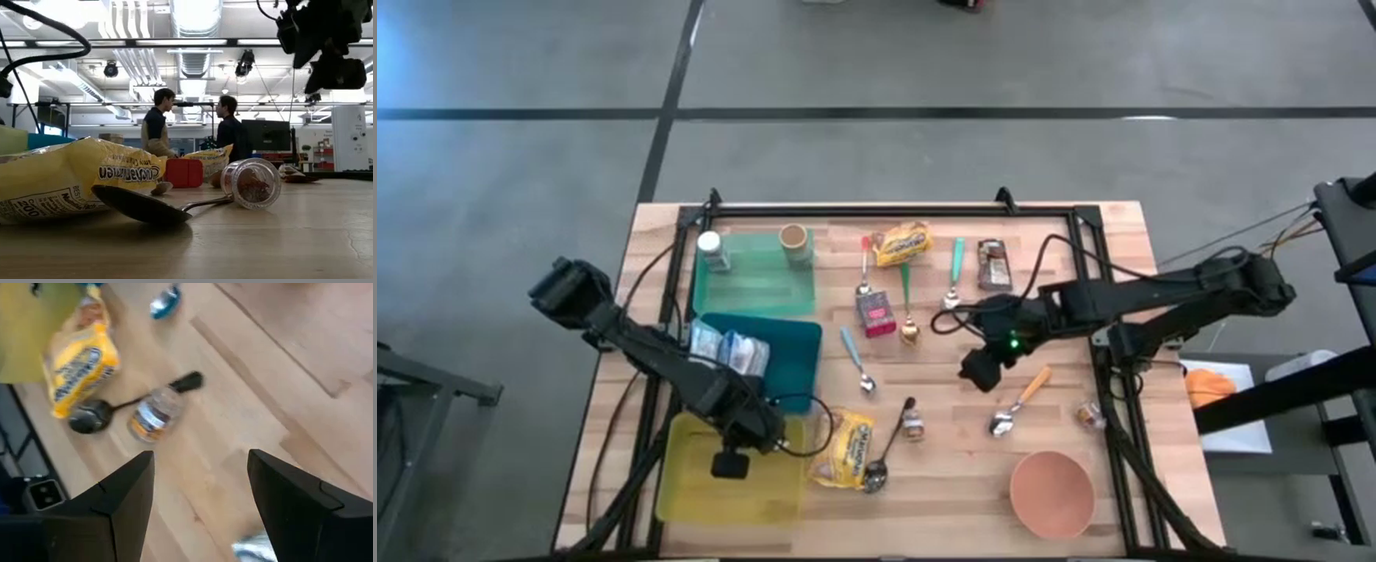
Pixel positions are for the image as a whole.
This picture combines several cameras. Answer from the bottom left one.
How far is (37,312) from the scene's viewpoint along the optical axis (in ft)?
1.363

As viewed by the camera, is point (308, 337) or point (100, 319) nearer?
point (308, 337)

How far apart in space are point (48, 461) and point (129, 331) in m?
0.264

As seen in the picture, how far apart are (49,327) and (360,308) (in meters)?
0.351

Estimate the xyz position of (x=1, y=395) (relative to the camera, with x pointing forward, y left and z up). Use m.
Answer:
(2.286, 1.706, 0.247)

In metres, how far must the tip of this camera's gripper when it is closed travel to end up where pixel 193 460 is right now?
0.168

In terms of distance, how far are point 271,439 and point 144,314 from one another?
204 millimetres

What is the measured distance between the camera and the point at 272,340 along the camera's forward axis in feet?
0.746

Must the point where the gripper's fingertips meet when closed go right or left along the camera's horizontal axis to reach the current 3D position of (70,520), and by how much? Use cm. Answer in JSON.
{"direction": "left", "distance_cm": 2.8}

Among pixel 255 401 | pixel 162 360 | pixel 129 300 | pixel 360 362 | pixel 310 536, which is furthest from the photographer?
pixel 129 300

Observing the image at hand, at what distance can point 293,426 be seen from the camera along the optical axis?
8.75 inches

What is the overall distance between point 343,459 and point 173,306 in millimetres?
218

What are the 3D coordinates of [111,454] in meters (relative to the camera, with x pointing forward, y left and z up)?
(0.341, 0.102, -0.043)

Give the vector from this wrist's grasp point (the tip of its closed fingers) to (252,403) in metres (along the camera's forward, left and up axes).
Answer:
(0.131, -0.053, 0.036)

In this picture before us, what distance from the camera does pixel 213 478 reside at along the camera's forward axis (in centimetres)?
26.5

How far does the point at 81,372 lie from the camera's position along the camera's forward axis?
0.963 ft

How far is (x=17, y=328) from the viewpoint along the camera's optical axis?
45.1cm

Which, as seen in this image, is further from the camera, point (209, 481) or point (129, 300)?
point (129, 300)

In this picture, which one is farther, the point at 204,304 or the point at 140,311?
the point at 140,311

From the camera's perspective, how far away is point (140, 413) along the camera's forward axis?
26.1 centimetres

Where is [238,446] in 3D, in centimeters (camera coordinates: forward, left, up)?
(24.9, -5.1, -2.4)

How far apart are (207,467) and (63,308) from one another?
0.275 meters

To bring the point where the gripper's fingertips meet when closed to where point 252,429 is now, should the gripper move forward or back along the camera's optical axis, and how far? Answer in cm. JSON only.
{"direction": "forward", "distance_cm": 13.2}

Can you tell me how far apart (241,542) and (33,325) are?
1.501ft

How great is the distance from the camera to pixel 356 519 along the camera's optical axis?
5.6 centimetres

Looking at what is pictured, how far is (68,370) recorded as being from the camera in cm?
30.7

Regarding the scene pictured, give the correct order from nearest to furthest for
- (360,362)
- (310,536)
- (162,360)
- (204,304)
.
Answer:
1. (310,536)
2. (360,362)
3. (204,304)
4. (162,360)
